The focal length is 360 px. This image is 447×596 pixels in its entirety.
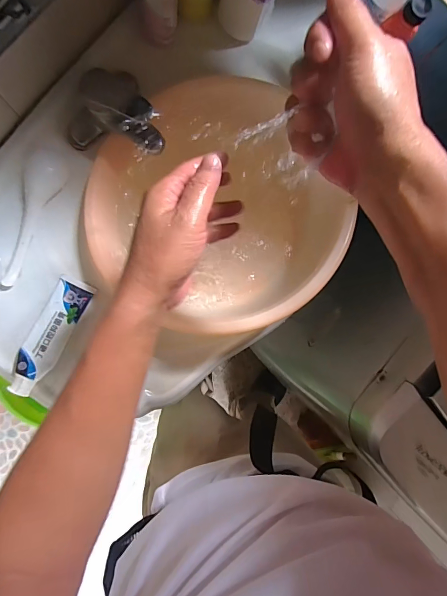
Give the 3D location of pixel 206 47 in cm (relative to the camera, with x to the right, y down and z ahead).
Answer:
(-2.6, -38.9, 55.2)

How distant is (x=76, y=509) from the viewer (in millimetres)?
255

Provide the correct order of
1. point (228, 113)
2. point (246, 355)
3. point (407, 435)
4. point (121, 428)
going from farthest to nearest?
1. point (246, 355)
2. point (228, 113)
3. point (407, 435)
4. point (121, 428)

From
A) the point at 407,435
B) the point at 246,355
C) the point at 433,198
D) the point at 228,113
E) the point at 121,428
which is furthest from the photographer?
the point at 246,355

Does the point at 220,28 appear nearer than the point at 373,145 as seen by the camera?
No

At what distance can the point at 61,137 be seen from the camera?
1.668 feet

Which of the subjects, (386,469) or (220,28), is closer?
(386,469)

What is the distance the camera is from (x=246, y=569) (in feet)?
0.856

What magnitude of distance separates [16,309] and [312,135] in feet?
1.540

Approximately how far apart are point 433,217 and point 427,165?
0.104 ft

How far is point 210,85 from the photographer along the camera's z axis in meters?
0.579

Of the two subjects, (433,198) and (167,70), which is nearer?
(433,198)

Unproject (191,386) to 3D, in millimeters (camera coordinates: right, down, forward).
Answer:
(-50, 141, 567)

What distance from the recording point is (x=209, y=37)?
545mm

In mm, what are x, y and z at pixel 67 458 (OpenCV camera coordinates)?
(-112, 115, 255)

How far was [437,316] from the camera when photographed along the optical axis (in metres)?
0.227

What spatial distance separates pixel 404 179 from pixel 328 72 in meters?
0.087

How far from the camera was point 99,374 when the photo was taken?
25.9 cm

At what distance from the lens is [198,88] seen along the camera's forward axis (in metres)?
0.577

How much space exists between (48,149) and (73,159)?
34 millimetres

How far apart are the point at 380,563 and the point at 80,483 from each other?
238 millimetres

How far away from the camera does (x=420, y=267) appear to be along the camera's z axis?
0.230 metres

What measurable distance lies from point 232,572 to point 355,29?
37.2 centimetres
